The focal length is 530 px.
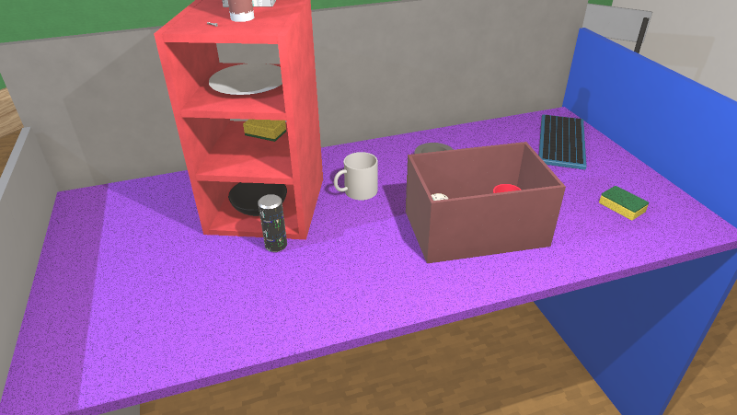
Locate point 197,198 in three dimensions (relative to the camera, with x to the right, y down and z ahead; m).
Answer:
(-0.399, -0.021, 1.236)

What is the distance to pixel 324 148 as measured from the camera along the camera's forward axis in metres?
1.631

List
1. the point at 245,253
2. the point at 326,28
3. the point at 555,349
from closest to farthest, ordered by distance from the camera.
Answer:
the point at 245,253
the point at 326,28
the point at 555,349

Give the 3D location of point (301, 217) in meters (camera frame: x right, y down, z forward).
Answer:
(-0.157, 0.024, 1.243)

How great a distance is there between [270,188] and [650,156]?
1.066m

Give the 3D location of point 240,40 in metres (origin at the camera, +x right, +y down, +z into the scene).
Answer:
(-0.242, -0.316, 1.001)

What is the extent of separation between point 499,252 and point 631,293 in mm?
730

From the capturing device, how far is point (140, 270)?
1.202m

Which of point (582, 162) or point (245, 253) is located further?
point (582, 162)

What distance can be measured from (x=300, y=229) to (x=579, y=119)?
102.3 centimetres

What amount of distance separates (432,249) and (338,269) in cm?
21.7

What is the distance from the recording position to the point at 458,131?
5.616 feet

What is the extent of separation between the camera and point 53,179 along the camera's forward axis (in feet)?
4.789

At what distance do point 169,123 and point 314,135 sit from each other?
1.457ft

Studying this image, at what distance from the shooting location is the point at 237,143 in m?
1.311

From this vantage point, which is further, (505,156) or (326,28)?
(326,28)

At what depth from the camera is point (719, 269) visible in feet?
4.499

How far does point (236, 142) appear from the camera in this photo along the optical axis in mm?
1314

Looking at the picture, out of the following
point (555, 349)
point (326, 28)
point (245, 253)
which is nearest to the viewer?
point (245, 253)

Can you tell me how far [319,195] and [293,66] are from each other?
44.1 cm

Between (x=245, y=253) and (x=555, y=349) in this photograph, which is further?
(x=555, y=349)

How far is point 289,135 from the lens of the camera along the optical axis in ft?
3.657

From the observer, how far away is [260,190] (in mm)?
1399
